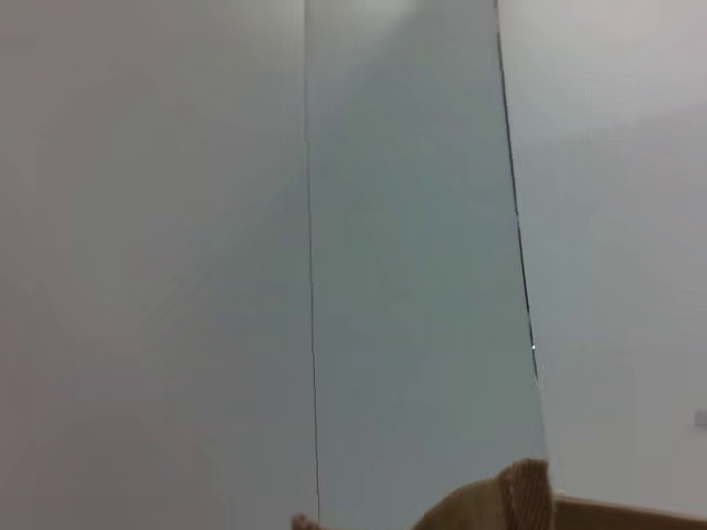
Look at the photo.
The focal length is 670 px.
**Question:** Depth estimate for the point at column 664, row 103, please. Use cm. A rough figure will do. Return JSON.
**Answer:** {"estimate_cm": 102}

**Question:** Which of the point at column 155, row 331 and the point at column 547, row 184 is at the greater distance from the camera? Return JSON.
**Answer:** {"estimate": "point at column 547, row 184"}

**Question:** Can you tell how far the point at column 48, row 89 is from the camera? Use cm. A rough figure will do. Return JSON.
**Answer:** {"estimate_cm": 51}

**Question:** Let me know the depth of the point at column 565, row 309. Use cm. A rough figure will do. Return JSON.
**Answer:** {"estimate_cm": 107}

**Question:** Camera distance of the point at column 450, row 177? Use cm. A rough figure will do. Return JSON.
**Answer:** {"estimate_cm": 102}

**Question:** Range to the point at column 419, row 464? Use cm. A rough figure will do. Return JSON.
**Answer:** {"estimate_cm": 80}

